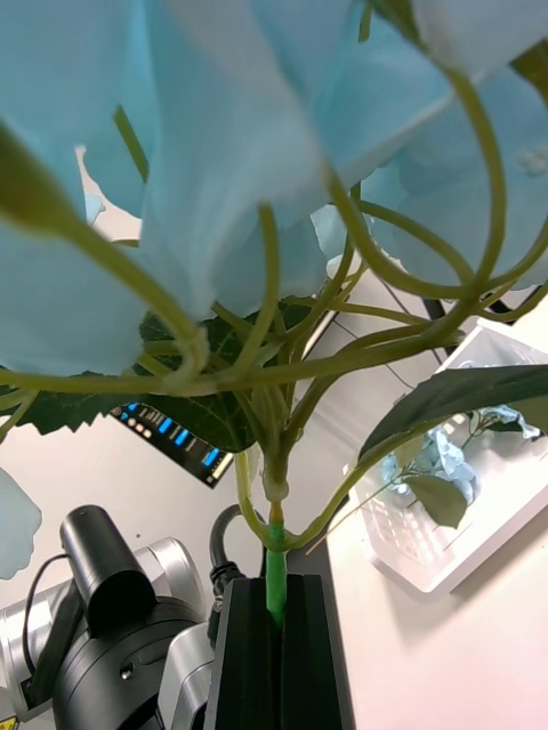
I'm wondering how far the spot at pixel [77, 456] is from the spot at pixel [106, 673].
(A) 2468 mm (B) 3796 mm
A
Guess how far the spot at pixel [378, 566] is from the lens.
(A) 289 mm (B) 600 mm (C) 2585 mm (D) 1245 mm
B
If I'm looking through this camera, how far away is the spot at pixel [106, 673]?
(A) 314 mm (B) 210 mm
B
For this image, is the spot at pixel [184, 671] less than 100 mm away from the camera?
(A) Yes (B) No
B
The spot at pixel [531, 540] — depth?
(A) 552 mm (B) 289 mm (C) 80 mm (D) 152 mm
A
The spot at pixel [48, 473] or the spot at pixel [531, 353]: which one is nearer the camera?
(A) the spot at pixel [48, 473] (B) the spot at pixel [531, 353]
B
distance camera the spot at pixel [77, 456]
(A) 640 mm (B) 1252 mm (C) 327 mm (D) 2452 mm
D
